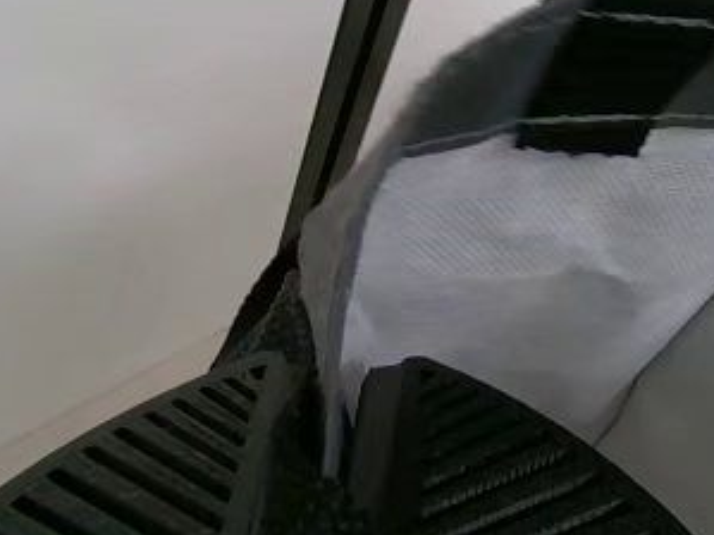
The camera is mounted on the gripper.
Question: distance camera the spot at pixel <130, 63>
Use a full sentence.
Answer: Relative to the camera, the spot at pixel <130, 63> sits at a depth of 31.6 centimeters.

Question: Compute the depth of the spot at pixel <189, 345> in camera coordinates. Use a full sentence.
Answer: The spot at pixel <189, 345> lies at roughly 49.5 centimeters from the camera.

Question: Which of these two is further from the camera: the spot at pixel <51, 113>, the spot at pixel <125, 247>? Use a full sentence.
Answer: In terms of distance to the camera, between the spot at pixel <51, 113> and the spot at pixel <125, 247> the larger belongs to the spot at pixel <125, 247>.

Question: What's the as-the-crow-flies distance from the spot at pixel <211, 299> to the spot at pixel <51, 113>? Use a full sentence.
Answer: As the crow flies, the spot at pixel <211, 299> to the spot at pixel <51, 113> is 18.2 centimeters.

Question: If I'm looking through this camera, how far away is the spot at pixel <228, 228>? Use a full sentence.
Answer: From the viewpoint of this photo, the spot at pixel <228, 228> is 43.6 centimeters away.

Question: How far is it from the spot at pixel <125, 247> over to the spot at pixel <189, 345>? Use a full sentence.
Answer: Going straight from the spot at pixel <125, 247> to the spot at pixel <189, 345> covers 11.6 centimeters.

